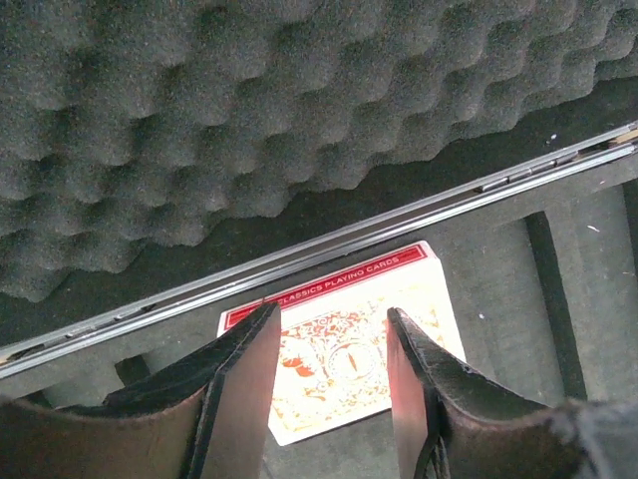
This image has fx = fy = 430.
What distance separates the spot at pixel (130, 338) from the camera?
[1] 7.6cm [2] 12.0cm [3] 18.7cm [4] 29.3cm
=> [3]
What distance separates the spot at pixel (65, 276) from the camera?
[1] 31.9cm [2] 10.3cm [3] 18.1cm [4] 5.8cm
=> [3]
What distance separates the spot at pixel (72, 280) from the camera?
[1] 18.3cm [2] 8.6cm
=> [1]
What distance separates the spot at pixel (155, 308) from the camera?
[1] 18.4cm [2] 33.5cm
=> [1]
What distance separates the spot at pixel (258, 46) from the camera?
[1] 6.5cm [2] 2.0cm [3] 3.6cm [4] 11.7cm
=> [4]
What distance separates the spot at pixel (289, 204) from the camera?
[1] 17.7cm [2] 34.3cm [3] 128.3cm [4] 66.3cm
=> [1]
